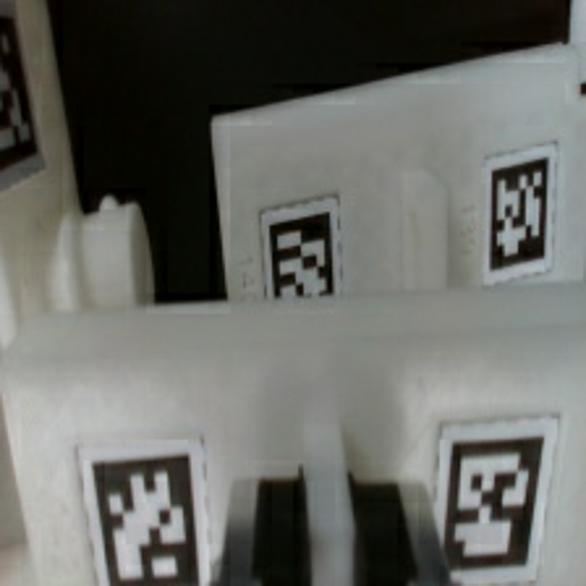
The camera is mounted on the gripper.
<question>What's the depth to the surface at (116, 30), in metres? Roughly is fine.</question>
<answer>0.13</answer>
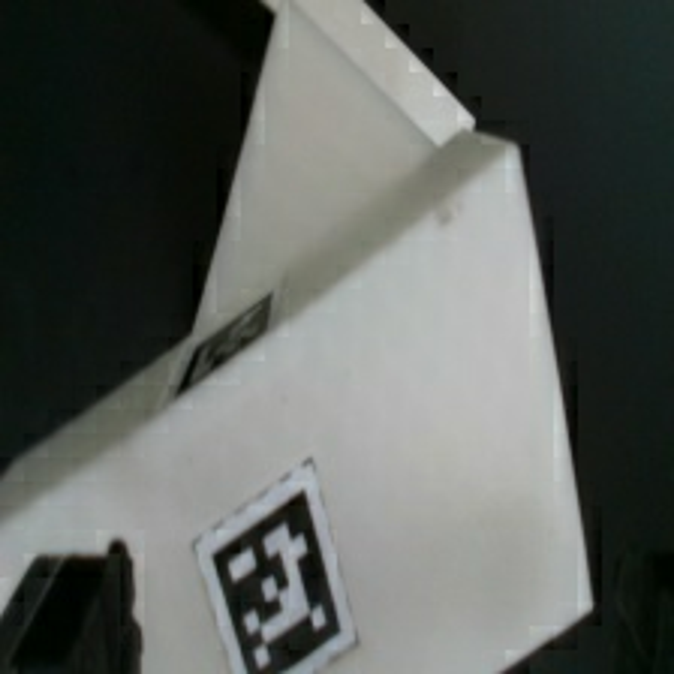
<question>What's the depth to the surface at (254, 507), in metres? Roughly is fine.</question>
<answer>0.09</answer>
